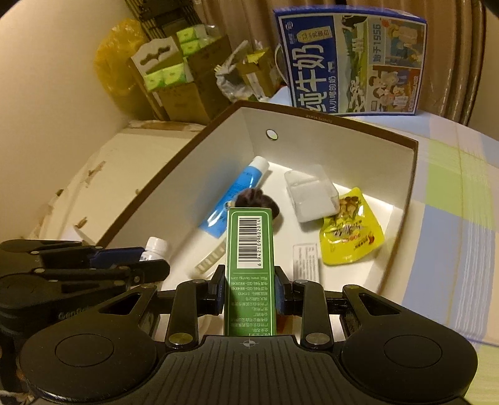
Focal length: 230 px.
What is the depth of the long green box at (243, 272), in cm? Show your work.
Real size ≈ 2.6 cm
Endpoints: (226, 272), (273, 272)
Size in pixels = 273 − 226 = 47 px
Distance from the camera = focal length × real size / size in pixels = 230 × 2.6 / 47 = 12.7 cm
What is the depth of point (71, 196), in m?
1.047
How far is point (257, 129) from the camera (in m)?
0.329
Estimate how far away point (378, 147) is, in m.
0.228
